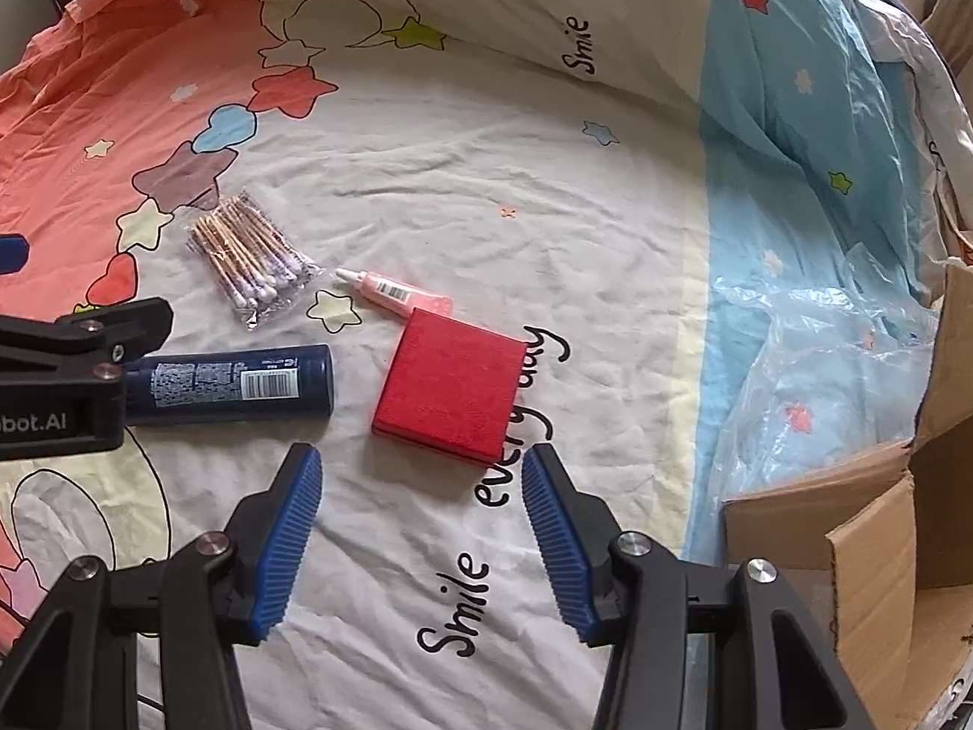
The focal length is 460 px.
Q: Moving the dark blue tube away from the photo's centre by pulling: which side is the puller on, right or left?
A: Left.
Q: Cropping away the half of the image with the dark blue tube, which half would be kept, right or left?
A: Right.
